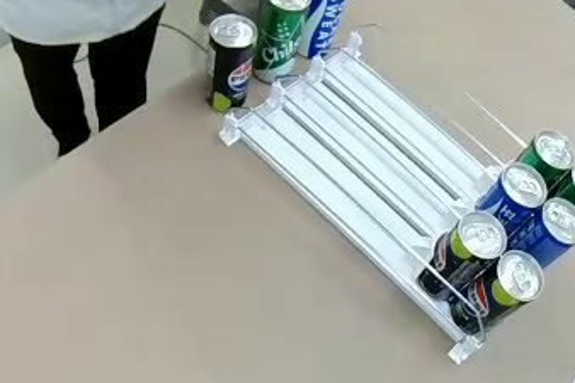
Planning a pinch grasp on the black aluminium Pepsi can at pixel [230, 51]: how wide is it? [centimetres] 5 centimetres
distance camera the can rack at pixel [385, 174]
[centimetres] 73 centimetres
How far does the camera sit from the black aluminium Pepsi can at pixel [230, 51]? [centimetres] 63 centimetres
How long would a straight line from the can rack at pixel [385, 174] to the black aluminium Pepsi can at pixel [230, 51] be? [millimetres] 237 millimetres
